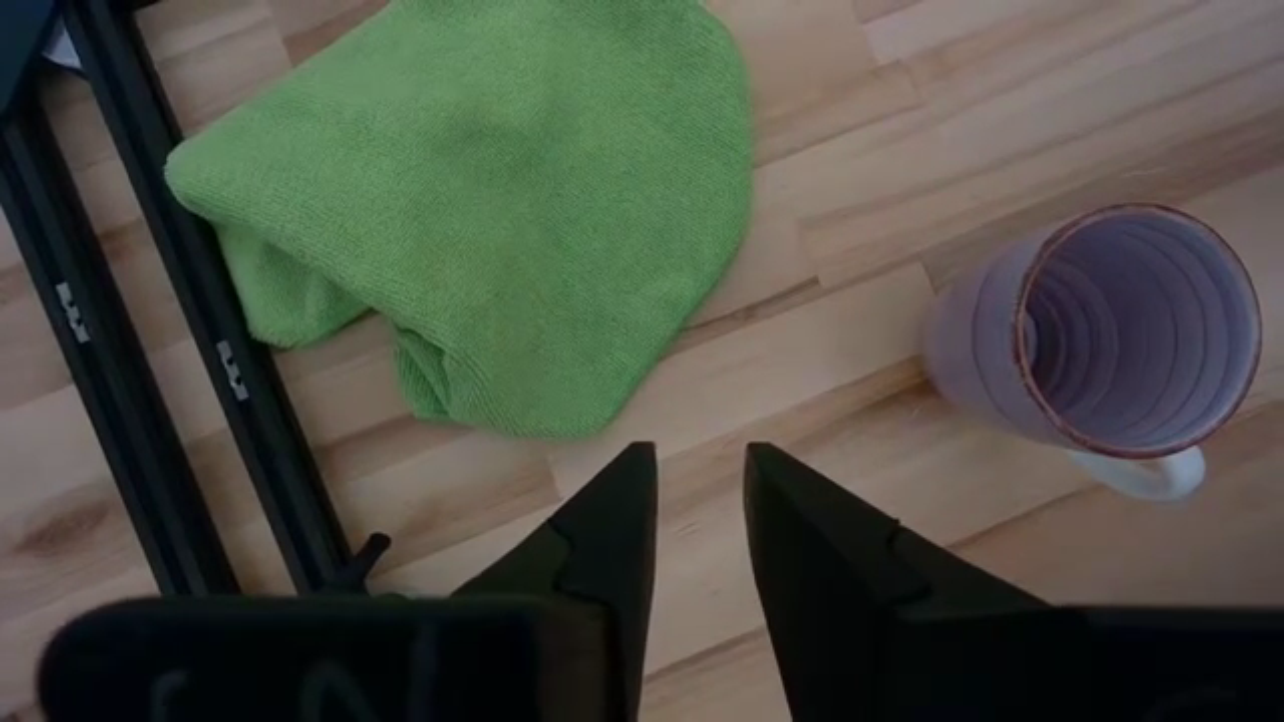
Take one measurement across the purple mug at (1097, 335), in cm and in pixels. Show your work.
Real size: about 8.9 cm
Edges: (1044, 442), (1162, 207)
Apparent size = sqrt((1162 - 1044)^2 + (442 - 207)^2) = 263 px
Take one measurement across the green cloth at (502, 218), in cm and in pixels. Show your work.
Real size: about 23.6 cm
Edges: (205, 218), (747, 218)
Apparent size = 747 - 205 = 542 px
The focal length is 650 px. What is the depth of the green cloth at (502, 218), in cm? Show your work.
Depth = focal length * real size / apparent size = 650 * 23.6 / 542 = 28.3 cm
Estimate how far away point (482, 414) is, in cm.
27.3
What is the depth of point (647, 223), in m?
0.308
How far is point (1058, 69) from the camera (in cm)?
32.5
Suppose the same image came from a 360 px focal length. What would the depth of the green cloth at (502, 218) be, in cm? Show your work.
Depth = focal length * real size / apparent size = 360 * 23.6 / 542 = 15.7 cm
